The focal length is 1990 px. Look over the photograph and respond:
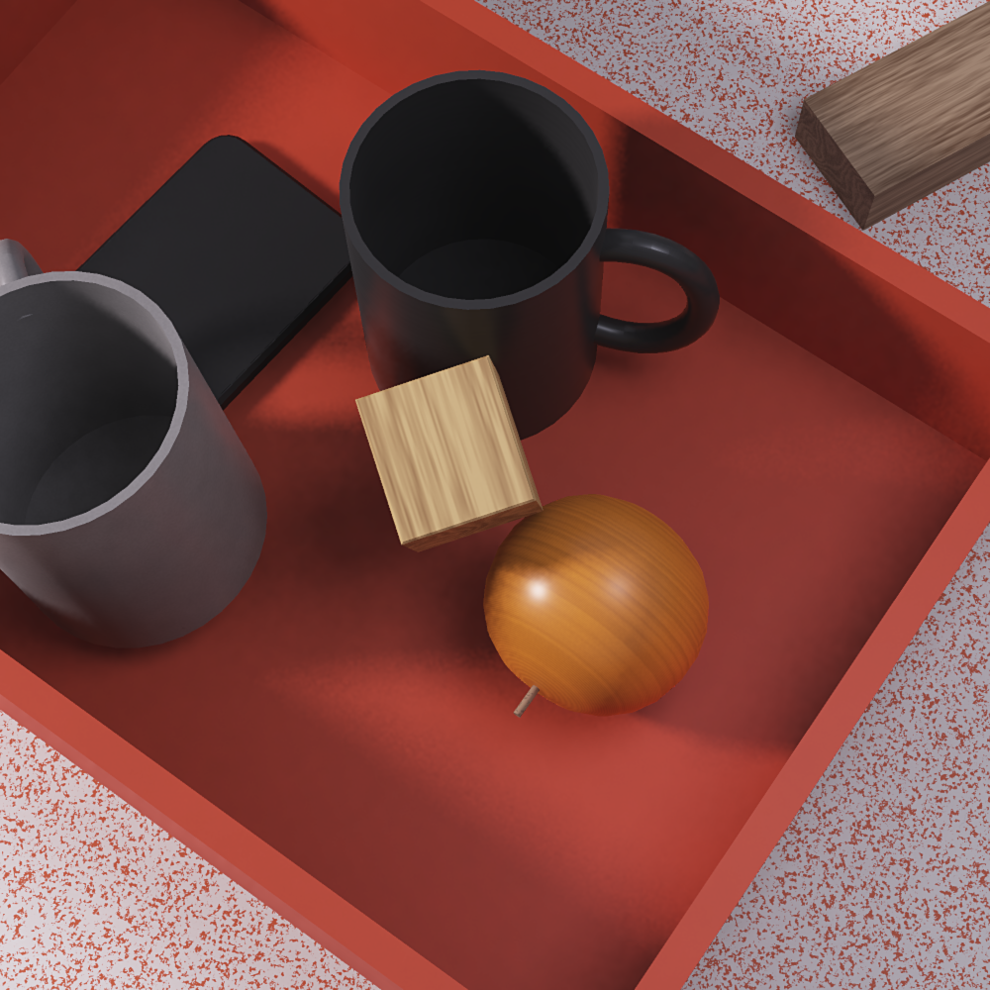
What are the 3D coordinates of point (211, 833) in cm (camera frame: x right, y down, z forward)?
(-7.7, 9.2, 54.0)

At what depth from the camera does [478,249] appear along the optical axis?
2.217ft

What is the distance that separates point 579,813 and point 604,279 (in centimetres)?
18.3

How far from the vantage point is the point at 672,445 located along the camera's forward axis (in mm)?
654

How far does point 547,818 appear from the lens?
61.3cm

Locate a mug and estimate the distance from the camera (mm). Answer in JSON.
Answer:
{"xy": [495, 228], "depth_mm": 669}

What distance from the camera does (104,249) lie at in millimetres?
673

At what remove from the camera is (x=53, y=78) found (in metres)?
0.71

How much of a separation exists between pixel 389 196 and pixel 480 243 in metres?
0.06

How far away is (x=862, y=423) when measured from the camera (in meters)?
0.66

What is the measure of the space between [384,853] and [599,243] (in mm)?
197

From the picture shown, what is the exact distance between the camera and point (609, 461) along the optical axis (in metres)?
0.65

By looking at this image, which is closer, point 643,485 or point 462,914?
point 462,914

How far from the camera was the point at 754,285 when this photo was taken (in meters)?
0.65

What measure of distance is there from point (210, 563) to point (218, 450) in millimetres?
39

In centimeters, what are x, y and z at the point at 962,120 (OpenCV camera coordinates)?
(15.8, -12.6, 66.9)

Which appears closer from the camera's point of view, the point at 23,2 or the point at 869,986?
the point at 869,986

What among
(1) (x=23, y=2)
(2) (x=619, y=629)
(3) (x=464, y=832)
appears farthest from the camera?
(1) (x=23, y=2)
